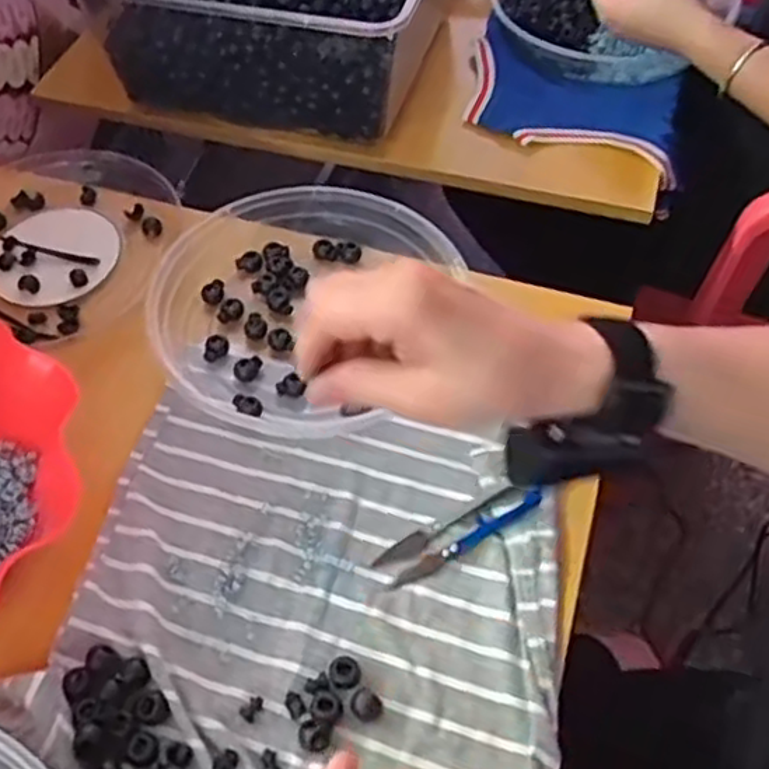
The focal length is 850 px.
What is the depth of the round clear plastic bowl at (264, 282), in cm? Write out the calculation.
Edges: (157, 269), (466, 267)
Real size ~ 20.4 cm
Apparent size = sqrt((466 - 157)**2 + (269 - 267)**2) = 309 px
Depth = focal length * real size / apparent size = 850 * 20.4 / 309 = 56.1 cm
